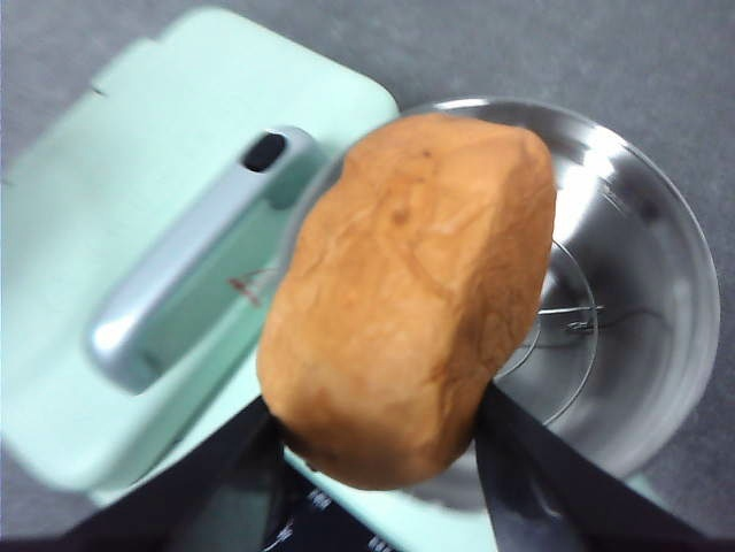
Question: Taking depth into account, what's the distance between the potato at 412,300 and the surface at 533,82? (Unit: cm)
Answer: 36.2 cm

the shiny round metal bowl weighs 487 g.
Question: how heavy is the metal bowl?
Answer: the metal bowl weighs 487 g.

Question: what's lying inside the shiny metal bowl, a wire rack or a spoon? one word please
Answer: rack

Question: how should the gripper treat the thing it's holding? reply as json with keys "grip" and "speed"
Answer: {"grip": "gentle but secure", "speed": "slow"}

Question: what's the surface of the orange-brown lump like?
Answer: wrinkly with small dark spots

